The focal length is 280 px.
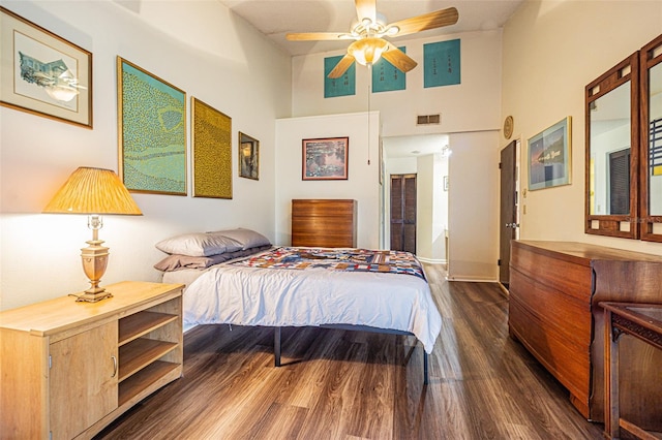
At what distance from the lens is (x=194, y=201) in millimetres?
2760

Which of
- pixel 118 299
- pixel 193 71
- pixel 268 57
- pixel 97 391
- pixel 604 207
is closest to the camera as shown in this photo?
pixel 97 391

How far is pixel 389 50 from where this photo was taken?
2.62m

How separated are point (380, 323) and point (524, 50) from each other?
3825 mm

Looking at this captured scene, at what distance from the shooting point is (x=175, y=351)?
1857 mm

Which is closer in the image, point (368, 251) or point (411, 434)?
point (411, 434)

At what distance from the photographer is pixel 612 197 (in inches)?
76.2

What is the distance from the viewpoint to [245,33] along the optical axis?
362cm

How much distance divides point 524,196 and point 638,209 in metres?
1.90

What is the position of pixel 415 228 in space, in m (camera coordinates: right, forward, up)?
(2.00, 6.62, -0.21)

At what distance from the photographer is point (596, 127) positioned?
2146 millimetres

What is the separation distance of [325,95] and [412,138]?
5.55 feet

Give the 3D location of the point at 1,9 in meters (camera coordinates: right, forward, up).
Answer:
(-1.64, 1.39, 1.05)

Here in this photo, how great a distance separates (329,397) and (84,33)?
109 inches

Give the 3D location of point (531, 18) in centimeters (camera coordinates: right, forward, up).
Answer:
(235, 328, 237)

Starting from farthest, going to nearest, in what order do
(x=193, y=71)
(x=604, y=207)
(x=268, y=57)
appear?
(x=268, y=57), (x=193, y=71), (x=604, y=207)

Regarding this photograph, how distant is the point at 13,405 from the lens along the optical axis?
1.18 meters

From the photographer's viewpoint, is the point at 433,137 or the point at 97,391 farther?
the point at 433,137

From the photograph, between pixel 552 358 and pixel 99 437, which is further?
pixel 552 358

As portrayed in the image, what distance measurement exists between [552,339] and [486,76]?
13.1ft

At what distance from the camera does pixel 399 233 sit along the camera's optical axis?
6.80 m

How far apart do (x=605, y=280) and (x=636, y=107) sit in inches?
44.7

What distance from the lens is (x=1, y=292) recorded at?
1431 millimetres
